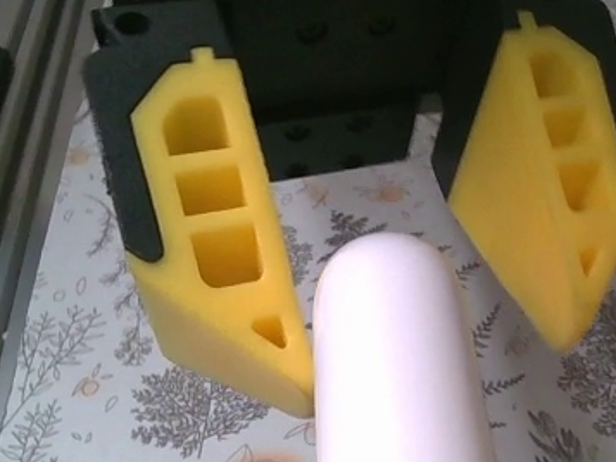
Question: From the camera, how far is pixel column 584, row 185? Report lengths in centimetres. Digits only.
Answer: 13.3

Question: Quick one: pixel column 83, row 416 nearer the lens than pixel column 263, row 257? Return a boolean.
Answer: False

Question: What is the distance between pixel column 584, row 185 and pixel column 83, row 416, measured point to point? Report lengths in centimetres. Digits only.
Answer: 25.7

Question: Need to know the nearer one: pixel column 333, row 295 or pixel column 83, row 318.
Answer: pixel column 333, row 295

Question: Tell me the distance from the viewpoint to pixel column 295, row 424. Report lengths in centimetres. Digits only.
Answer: 30.0

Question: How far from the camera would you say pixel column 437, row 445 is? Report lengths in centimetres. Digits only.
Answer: 7.1

